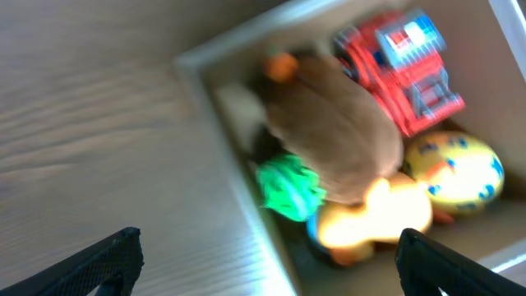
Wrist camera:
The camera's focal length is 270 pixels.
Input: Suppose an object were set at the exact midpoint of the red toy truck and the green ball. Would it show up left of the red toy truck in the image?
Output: yes
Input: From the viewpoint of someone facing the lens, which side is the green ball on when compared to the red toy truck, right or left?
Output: right
